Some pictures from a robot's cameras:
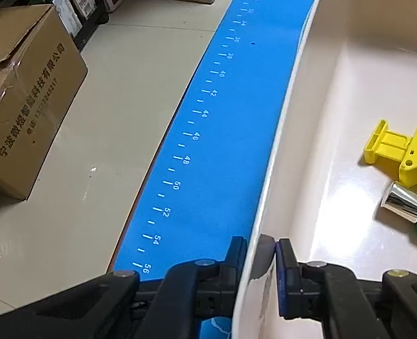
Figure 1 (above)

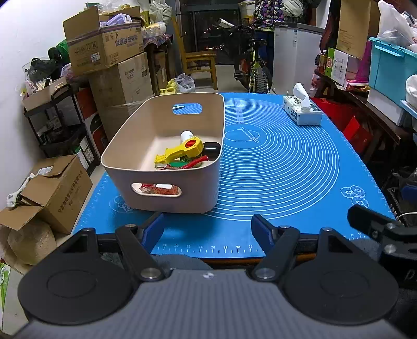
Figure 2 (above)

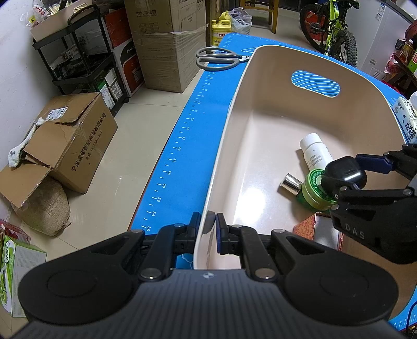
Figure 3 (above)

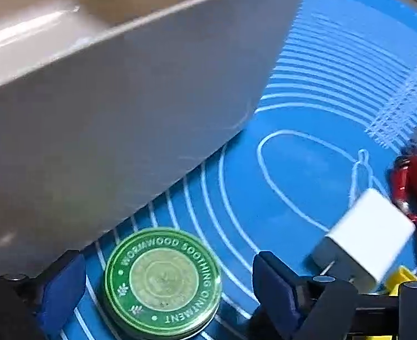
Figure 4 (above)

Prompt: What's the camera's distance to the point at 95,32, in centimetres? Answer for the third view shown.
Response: 63.3cm

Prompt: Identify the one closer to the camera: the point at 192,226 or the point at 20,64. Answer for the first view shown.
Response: the point at 192,226

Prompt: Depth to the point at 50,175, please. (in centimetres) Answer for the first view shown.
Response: 83.9cm

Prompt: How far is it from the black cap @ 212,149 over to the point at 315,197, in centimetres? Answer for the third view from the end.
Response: 25.5cm

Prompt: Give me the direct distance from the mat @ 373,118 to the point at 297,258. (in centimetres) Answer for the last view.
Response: 14.3cm

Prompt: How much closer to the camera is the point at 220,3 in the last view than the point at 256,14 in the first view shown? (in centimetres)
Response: 21.0cm

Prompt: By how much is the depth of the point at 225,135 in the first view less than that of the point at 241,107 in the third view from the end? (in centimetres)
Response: 41.2cm

